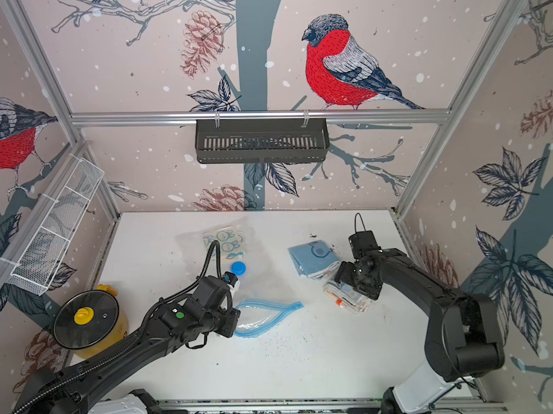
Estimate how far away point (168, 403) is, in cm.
81.1
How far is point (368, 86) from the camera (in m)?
0.91
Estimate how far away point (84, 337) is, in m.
0.83
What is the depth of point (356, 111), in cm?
95.8
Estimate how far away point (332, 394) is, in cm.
80.9
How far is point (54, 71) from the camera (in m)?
0.85
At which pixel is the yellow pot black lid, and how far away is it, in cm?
(86, 317), 79.1 cm
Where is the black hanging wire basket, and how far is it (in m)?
(217, 141), 0.954 m
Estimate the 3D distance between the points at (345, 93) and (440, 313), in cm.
71.9
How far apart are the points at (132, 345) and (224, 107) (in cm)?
75.9
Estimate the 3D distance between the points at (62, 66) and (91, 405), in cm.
88.4
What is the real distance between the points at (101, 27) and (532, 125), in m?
1.06
